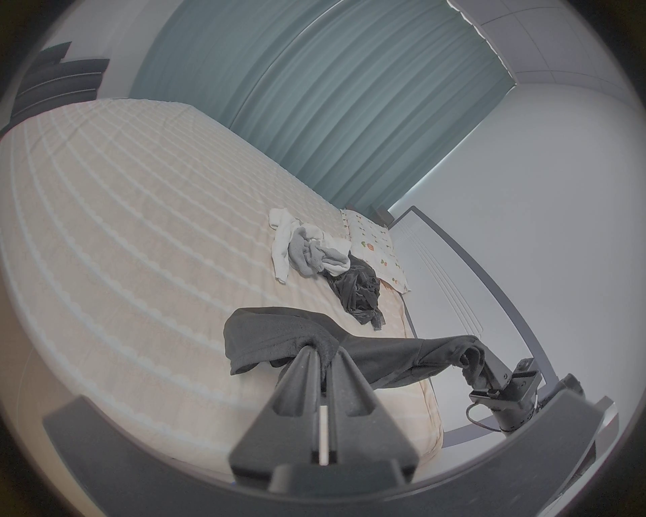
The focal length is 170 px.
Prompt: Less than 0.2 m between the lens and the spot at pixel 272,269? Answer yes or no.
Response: No.

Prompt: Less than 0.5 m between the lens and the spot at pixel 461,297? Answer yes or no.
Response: No.

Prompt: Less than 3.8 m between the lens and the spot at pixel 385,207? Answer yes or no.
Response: Yes.

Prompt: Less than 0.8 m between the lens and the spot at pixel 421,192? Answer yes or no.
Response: No.

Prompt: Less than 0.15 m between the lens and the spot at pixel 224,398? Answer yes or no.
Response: No.

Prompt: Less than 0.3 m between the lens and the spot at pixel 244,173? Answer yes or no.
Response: No.

